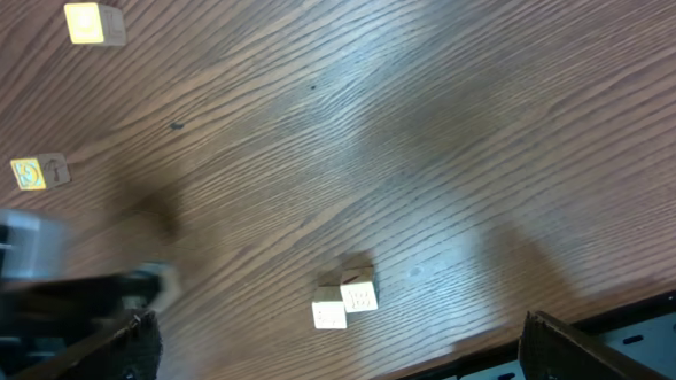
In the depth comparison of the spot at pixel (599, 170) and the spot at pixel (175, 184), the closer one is the spot at pixel (599, 170).
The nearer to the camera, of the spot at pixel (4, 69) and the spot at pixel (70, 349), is the spot at pixel (70, 349).
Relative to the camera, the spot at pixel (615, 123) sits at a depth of 29.5 centimetres.
